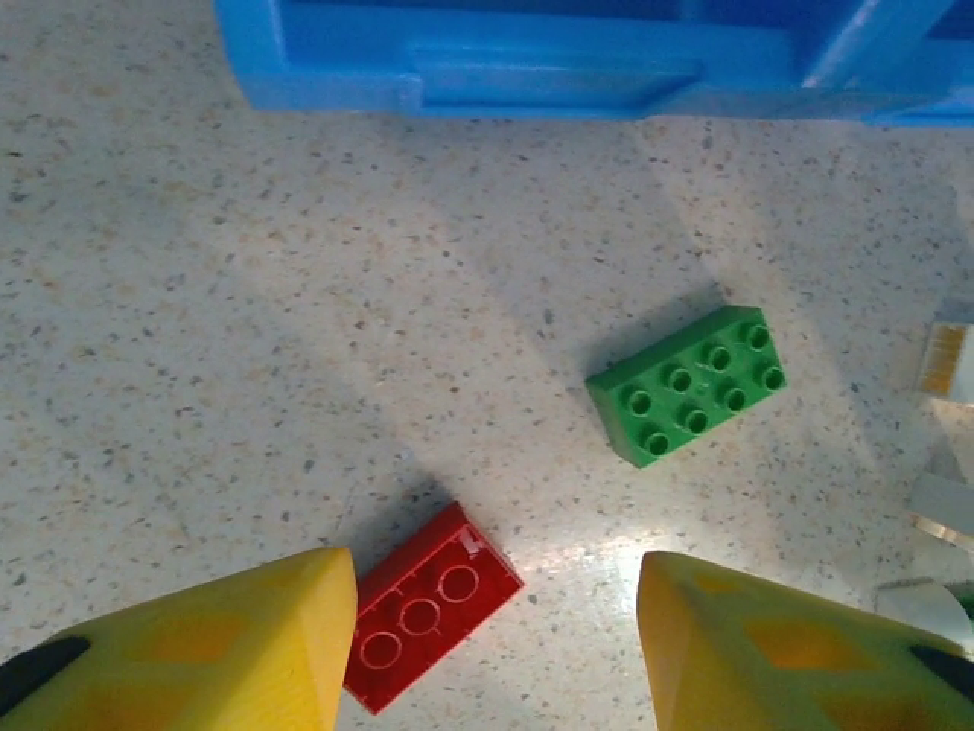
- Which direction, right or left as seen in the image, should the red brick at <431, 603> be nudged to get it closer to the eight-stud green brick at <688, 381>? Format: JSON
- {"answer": "right"}
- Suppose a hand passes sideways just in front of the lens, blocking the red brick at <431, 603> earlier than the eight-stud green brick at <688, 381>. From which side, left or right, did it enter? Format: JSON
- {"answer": "left"}
